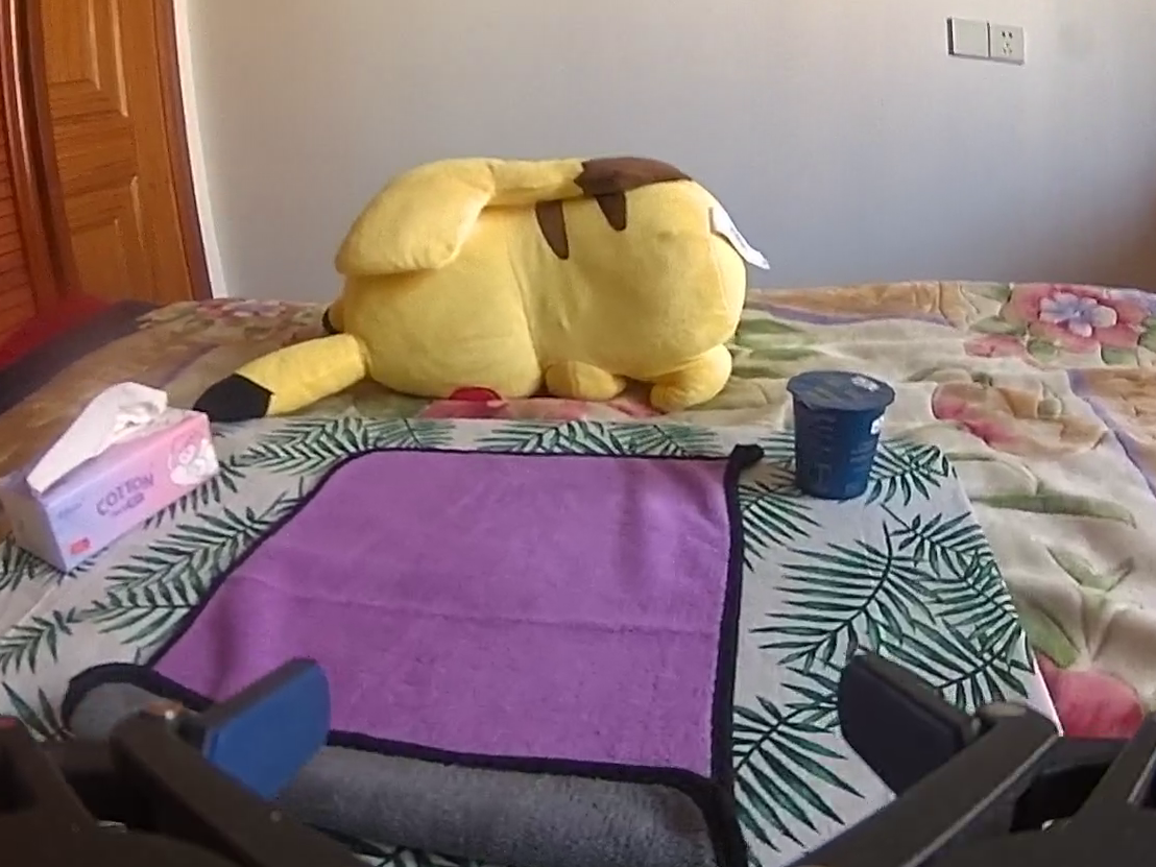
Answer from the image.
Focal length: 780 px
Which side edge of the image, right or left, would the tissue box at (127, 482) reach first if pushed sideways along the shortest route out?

Left.

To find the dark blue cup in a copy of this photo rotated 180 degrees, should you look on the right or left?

Left.

